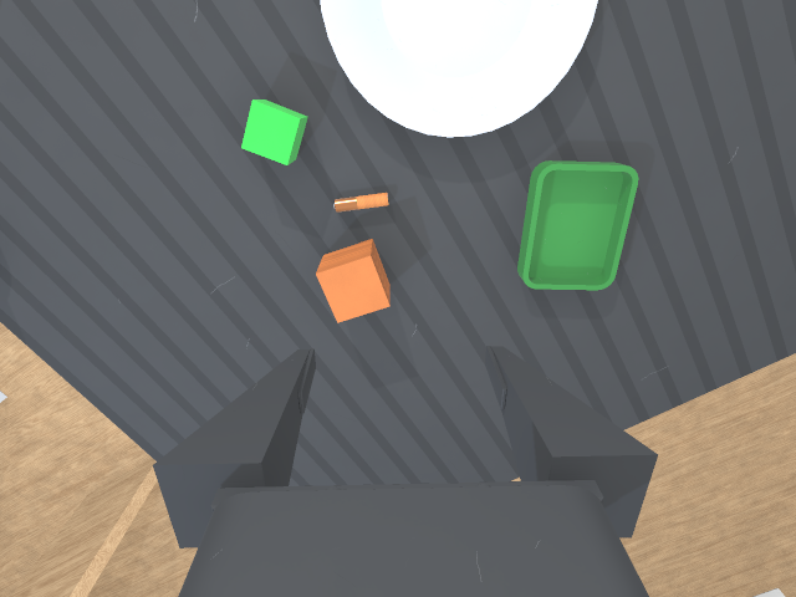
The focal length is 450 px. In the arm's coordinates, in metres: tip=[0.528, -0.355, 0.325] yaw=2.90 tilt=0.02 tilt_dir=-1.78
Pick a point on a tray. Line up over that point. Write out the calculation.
Tray: at (576, 224)
Spot straight below the gripper: (394, 214)
Gap right in the image ≈ 0.156 m
Gap up in the image ≈ -0.010 m
Image right, in the arm's axes = (cos(yaw), sin(yaw)) = (cos(2.90), sin(2.90)) = (-0.971, 0.239)
Image up, in the arm's axes = (-sin(yaw), cos(yaw)) = (-0.239, -0.971)
Move = gap right × image right + gap up × image up = 0.156 × (-0.971, 0.239) + (-0.010) × (-0.239, -0.971) = (-0.149, 0.047) m
New position = tip + move = (0.528, -0.355) + (-0.149, 0.047) = (0.379, -0.308) m
Distance to move = √((-0.149)² + 0.047²) = 0.156 m
Lined up before the move (within 0.02 m)? 0.156 ≥ 0.02, so no
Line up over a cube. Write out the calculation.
Cube: at (274, 131)
Spot straight below the gripper: (394, 214)
Gap right in the image ≈ -0.085 m
Gap up in the image ≈ 0.069 m
Image right, in the arm's axes = (cos(yaw), sin(yaw)) = (cos(2.90), sin(2.90)) = (-0.971, 0.239)
Image up, in the arm's axes = (-sin(yaw), cos(yaw)) = (-0.239, -0.971)
Move = gap right × image right + gap up × image up = -0.085 × (-0.971, 0.239) + 0.069 × (-0.239, -0.971) = (0.066, -0.087) m
New position = tip + move = (0.528, -0.355) + (0.066, -0.087) = (0.594, -0.442) m
Distance to move = √(0.066² + (-0.087)²) = 0.109 m
Lined up before the move (within 0.02 m)? 0.109 ≥ 0.02, so no
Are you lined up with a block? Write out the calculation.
Block: at (355, 281)
Spot straight below the gripper: (394, 214)
Gap right in the image ≈ -0.032 m
Gap up in the image ≈ -0.043 m
Image right, in the arm's axes = (cos(yaw), sin(yaw)) = (cos(2.90), sin(2.90)) = (-0.971, 0.239)
Image up, in the arm's axes = (-sin(yaw), cos(yaw)) = (-0.239, -0.971)
Move = gap right × image right + gap up × image up = -0.032 × (-0.971, 0.239) + (-0.043) × (-0.239, -0.971) = (0.041, 0.034) m
New position = tip + move = (0.528, -0.355) + (0.041, 0.034) = (0.569, -0.321) m
Distance to move = √(0.041² + 0.034²) = 0.053 m
Lined up (within 0.02 m)? 0.053 ≥ 0.02, so no
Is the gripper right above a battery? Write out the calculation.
Battery: at (361, 202)
Spot straight below the gripper: (394, 214)
Gap right in the image ≈ -0.027 m
Gap up in the image ≈ 0.012 m
Image right, in the arm's axes = (cos(yaw), sin(yaw)) = (cos(2.90), sin(2.90)) = (-0.971, 0.239)
Image up, in the arm's axes = (-sin(yaw), cos(yaw)) = (-0.239, -0.971)
Move = gap right × image right + gap up × image up = -0.027 × (-0.971, 0.239) + 0.012 × (-0.239, -0.971) = (0.023, -0.018) m
New position = tip + move = (0.528, -0.355) + (0.023, -0.018) = (0.551, -0.373) m
Distance to move = √(0.023² + (-0.018)²) = 0.029 m
Lined up (within 0.02 m)? 0.029 ≥ 0.02, so no
